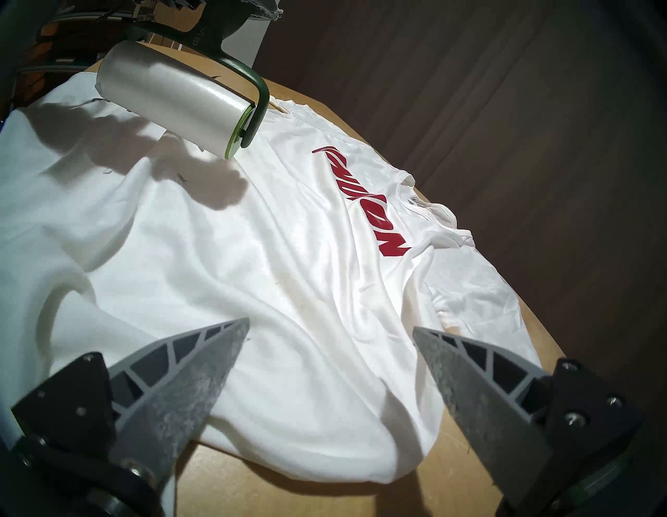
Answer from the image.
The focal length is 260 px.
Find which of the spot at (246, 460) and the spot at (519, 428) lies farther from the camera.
The spot at (246, 460)

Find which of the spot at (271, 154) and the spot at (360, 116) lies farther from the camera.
The spot at (360, 116)

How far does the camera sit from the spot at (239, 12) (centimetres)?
13.4 centimeters

